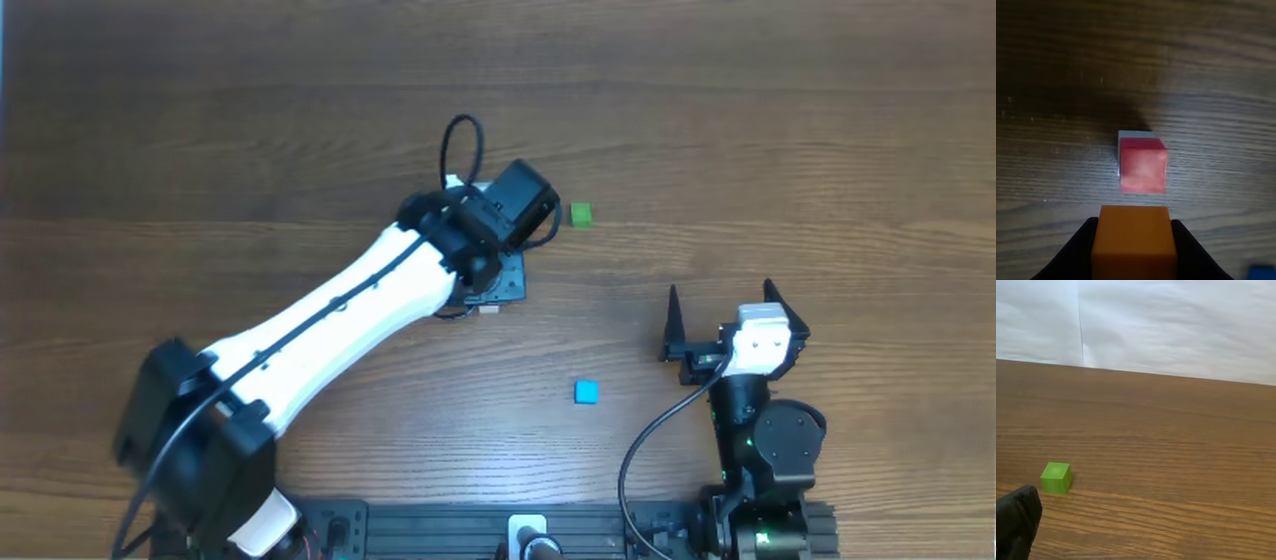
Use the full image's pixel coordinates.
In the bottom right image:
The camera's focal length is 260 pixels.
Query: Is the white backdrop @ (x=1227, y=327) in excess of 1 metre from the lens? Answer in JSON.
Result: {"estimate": false}
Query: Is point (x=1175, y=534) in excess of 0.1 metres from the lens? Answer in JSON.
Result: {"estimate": true}
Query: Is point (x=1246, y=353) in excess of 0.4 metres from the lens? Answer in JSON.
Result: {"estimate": true}
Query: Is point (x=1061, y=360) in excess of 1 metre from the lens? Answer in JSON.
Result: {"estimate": false}
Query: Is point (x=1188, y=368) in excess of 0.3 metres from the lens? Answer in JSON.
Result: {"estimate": true}
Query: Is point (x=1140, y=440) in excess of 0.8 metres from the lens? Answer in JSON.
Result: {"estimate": false}
